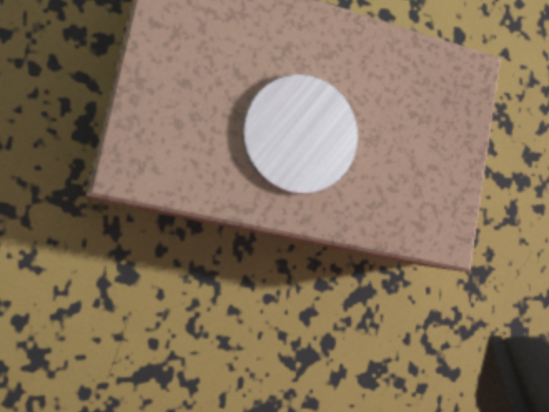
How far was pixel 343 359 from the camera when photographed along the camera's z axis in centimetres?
17.1

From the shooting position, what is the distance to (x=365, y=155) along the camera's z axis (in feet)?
0.48

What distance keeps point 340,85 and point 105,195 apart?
0.06m

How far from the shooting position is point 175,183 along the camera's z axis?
0.13m

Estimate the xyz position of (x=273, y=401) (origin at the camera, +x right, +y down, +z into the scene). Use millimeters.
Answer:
(0, 48, 165)

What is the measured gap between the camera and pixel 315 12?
0.14m

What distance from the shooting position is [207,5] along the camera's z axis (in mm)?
135

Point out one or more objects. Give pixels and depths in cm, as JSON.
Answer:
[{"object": "box", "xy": [255, 42], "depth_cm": 13.8}, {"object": "coin", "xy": [300, 133], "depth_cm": 13.9}]

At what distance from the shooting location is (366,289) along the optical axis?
173mm

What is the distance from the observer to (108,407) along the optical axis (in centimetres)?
15.4

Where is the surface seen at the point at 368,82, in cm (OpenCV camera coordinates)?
(2.1, -2.8, 14.6)

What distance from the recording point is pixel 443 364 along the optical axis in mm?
179
